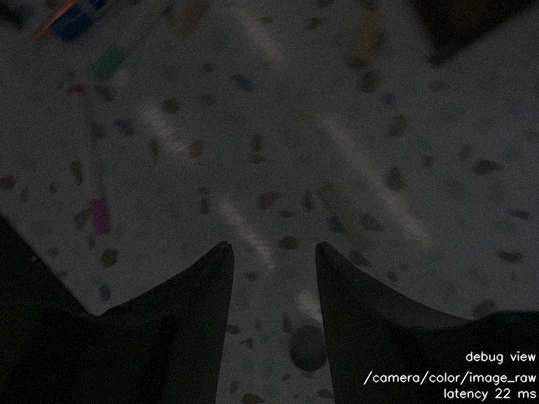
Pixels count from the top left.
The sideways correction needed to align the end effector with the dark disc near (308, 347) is 1 inch to the right.
